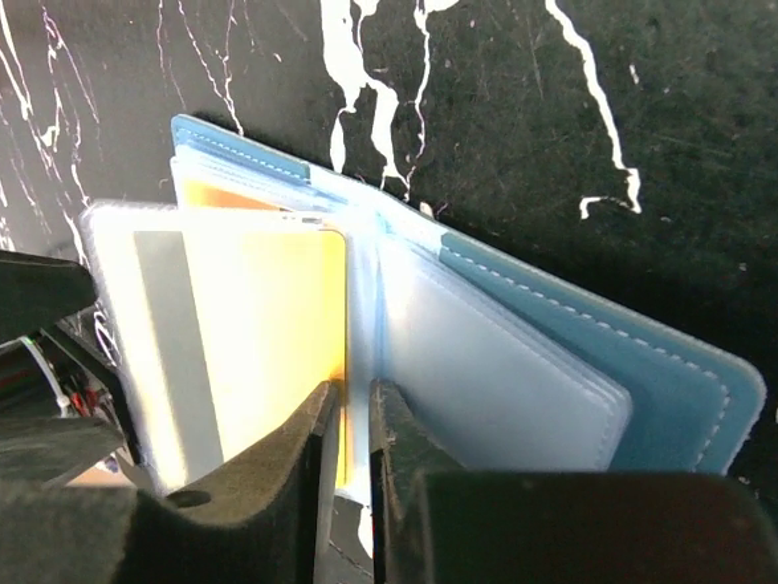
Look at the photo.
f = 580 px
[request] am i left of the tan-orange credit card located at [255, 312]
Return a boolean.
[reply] False
